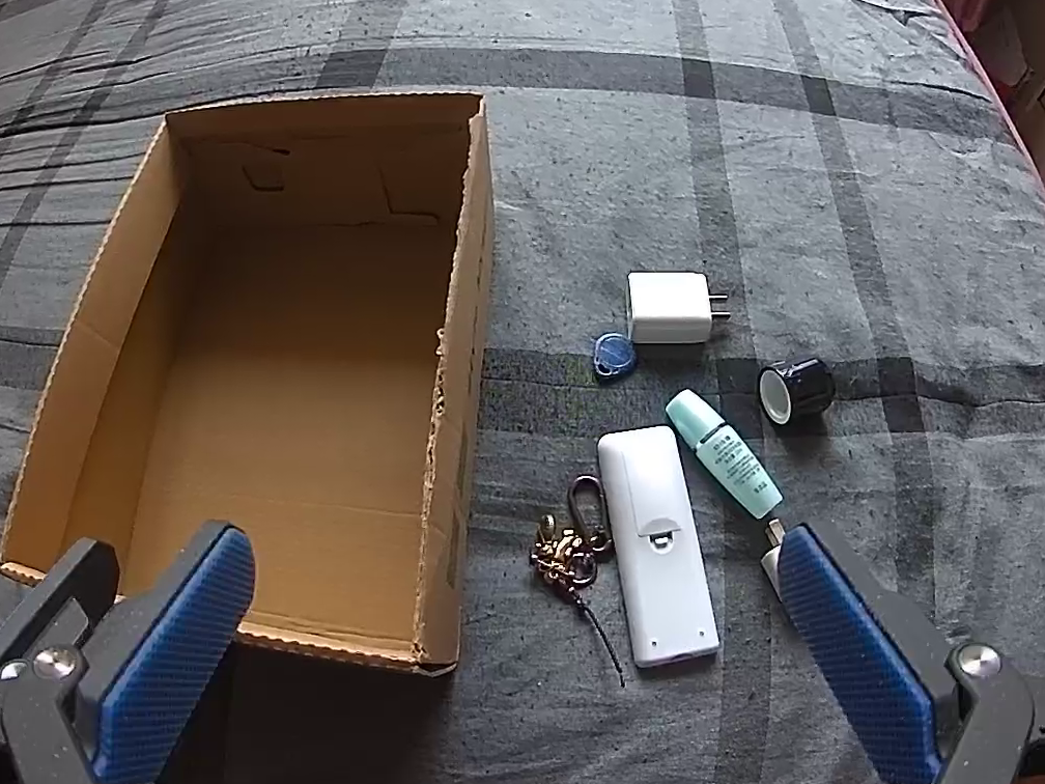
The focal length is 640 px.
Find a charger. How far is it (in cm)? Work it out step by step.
Pixel: (668, 307)
Edge pixels: (678, 273), (678, 342)
Span in pixels = 342 - 273 = 69 px
Real span ≈ 4.5 cm
Distance from the camera = focal length × real span / span in pixels = 640 × 4.5 / 69 = 41.7 cm
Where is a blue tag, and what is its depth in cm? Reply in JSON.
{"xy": [616, 354], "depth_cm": 39.4}
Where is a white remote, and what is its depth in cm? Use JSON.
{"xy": [662, 574], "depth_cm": 32.2}
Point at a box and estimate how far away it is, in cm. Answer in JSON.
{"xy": [271, 354], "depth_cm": 39.8}
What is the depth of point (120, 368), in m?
0.329
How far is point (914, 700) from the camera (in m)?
0.063
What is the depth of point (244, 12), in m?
0.589
